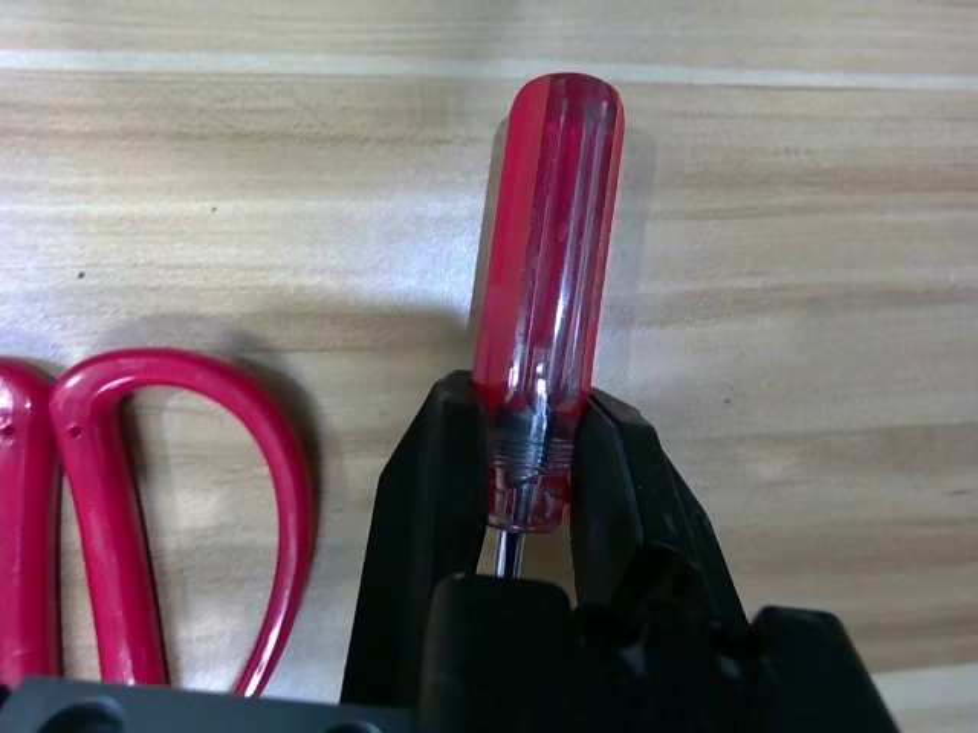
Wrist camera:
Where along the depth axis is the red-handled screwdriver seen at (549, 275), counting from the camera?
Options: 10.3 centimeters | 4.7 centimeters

10.3 centimeters

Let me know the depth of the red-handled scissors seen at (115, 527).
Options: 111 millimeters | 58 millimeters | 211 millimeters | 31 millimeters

111 millimeters

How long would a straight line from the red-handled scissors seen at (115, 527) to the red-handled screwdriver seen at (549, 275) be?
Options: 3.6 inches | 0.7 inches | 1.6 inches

3.6 inches

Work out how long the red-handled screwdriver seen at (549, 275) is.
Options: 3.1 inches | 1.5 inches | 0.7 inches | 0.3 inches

3.1 inches

